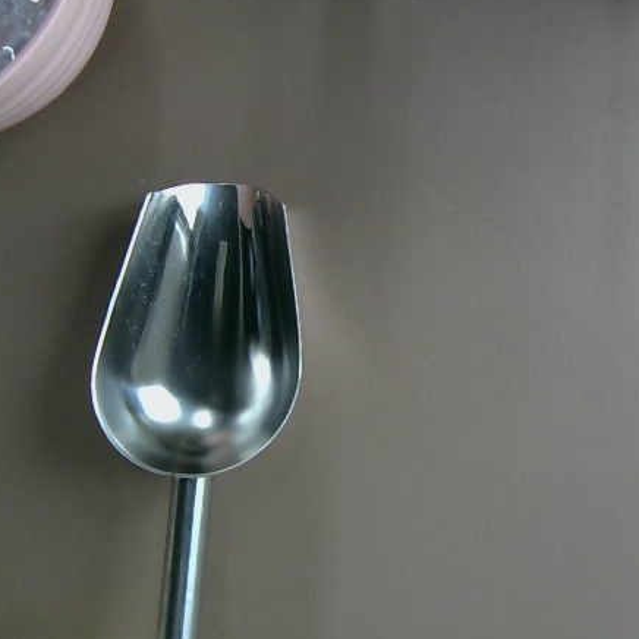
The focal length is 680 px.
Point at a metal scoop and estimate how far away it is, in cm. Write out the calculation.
Position in the image: (198, 352)
Edge pixels: (93, 396), (265, 446)
Size in the image = sqrt((265 - 93)**2 + (446 - 396)**2) = 179 px
Real size ~ 8.5 cm
Depth = focal length * real size / size in the image = 680 * 8.5 / 179 = 32.3 cm
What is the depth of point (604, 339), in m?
0.36
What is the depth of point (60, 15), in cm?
26.5
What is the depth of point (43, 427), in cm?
36.2
